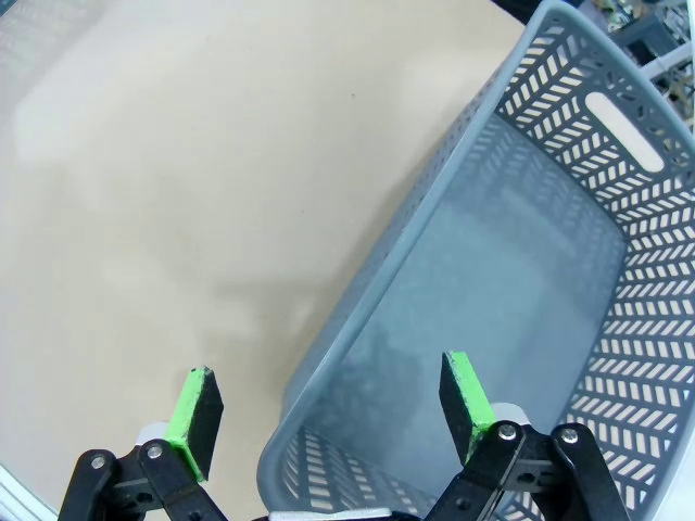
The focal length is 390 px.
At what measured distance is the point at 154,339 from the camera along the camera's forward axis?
8.91 inches

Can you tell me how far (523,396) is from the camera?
0.27 meters

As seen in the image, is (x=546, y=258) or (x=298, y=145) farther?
(x=546, y=258)

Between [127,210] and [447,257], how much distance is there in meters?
0.22

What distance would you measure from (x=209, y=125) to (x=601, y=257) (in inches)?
13.09

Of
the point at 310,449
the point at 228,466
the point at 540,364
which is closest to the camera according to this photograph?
the point at 310,449

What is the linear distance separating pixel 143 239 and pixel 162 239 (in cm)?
1.3

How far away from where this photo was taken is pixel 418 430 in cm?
24.9

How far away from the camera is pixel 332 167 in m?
0.26

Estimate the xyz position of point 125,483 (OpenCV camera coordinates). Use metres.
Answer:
(-0.057, 0.055, 0.079)

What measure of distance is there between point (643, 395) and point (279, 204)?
283 mm

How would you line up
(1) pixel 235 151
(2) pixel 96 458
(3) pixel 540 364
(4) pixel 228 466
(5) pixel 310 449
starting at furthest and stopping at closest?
1. (3) pixel 540 364
2. (1) pixel 235 151
3. (4) pixel 228 466
4. (5) pixel 310 449
5. (2) pixel 96 458

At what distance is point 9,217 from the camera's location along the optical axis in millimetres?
211

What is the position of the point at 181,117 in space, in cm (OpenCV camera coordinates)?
(-11.6, -10.7, 24.5)

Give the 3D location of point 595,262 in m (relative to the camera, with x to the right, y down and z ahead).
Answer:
(0.214, -0.007, 0.294)

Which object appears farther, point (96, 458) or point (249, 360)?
point (249, 360)

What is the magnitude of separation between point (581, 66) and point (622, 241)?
17.9 centimetres

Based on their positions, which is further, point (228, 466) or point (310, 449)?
point (228, 466)

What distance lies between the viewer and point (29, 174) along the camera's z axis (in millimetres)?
217

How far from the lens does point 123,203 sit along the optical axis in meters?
0.23

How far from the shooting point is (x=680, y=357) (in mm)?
193

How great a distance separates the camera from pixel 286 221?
9.87 inches

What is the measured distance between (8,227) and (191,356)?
0.575ft
